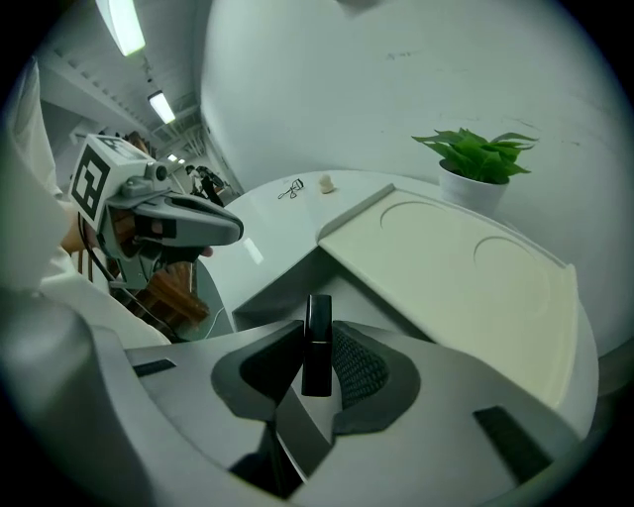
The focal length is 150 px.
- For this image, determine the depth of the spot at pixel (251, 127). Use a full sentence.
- Seen from the camera, the spot at pixel (251, 127) lies at a depth of 33.3 in.
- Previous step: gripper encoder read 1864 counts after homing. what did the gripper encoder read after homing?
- 1864 counts
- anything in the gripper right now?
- Yes, it's holding a slim, glossy black stick-like object between its dark fingers.
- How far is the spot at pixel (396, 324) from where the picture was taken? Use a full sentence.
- The range from the camera to the spot at pixel (396, 324) is 5.1 in.
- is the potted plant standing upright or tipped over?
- The potted plant is standing upright.
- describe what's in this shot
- A wrist-view fisheye shot of a gripper holding a small black stick-like object near a white table with a cream tray, a green plant in a white pot and a couple of small items, with another gripper device off to the left.
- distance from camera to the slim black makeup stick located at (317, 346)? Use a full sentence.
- The slim black makeup stick located at (317, 346) is at a depth of 4.2 in.
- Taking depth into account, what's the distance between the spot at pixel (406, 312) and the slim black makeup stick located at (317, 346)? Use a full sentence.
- The real-world distance between the spot at pixel (406, 312) and the slim black makeup stick located at (317, 346) is approximately 2.8 in.
